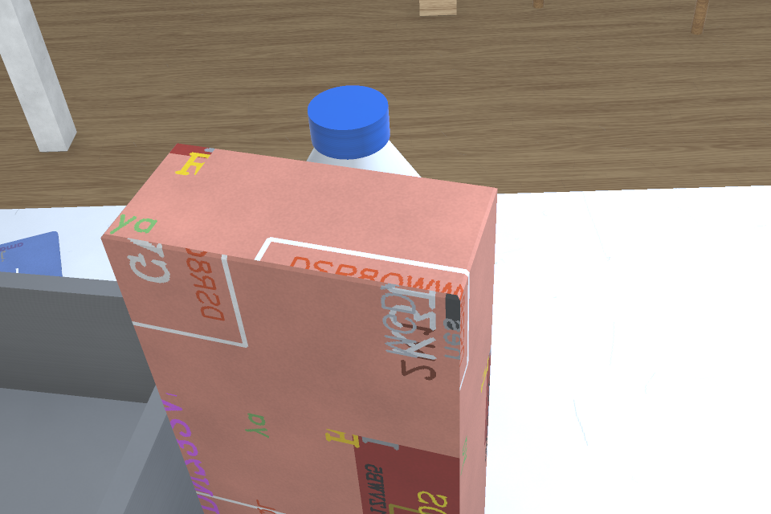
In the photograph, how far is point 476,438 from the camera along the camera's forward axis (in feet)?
0.87

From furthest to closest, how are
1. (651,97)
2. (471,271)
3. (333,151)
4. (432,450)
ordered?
(651,97), (333,151), (432,450), (471,271)

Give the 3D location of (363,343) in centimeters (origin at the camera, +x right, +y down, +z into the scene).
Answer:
(-0.6, 2.2, 21.4)

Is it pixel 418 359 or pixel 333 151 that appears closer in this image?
pixel 418 359

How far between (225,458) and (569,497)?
15.7 cm

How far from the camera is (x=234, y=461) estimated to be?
274 millimetres

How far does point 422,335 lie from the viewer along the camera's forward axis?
205 mm

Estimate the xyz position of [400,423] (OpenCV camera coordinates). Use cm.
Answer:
(0.4, 4.5, 23.3)

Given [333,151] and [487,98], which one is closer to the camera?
[333,151]

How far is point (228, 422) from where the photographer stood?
25.9 cm

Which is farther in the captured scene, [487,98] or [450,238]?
[487,98]

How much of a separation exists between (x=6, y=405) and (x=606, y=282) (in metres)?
0.30

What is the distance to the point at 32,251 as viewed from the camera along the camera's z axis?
0.49m

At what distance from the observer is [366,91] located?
1.065 feet

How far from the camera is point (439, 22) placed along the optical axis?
6.830 feet

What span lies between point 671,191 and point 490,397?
0.19m

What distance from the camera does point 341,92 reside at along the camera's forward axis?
32.5 centimetres

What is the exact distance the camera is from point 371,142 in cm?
31.3

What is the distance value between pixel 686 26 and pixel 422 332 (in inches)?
78.67

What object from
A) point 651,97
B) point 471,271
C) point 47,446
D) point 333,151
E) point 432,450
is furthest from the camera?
point 651,97

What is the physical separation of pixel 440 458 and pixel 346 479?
3.7 centimetres

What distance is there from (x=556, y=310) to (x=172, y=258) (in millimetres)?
265

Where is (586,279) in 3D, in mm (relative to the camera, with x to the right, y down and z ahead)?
(106, 12, 452)
